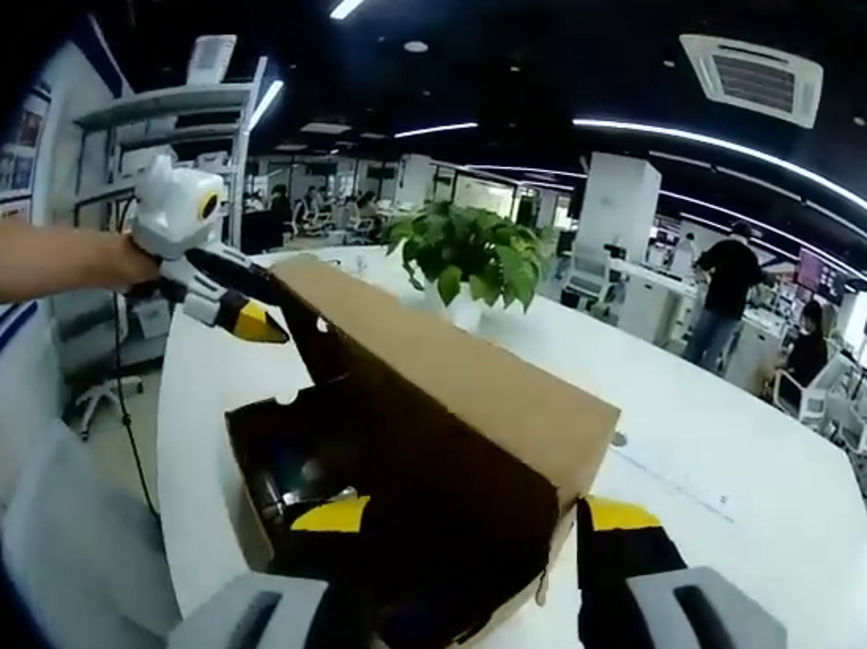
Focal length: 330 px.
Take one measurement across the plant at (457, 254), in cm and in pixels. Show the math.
Real size ≈ 34.6 cm
Edges: (388, 231), (538, 281)
Size in pixels = sqrt((538 - 388)^2 + (281 - 231)^2) = 158 px
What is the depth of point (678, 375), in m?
0.759
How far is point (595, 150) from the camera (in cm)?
472.4
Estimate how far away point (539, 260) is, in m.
0.728
